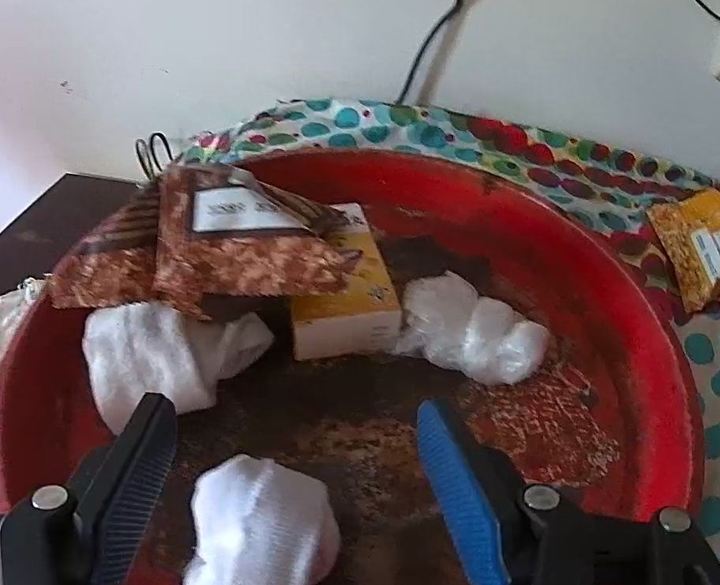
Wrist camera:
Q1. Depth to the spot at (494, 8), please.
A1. 36.0 cm

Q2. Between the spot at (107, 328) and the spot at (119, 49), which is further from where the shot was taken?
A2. The spot at (119, 49)

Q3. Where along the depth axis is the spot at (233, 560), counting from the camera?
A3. 12.8 cm

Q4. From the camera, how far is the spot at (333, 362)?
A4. 23.7 cm

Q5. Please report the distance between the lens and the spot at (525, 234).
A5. 29.5 cm

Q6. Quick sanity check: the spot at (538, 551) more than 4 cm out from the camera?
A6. Yes

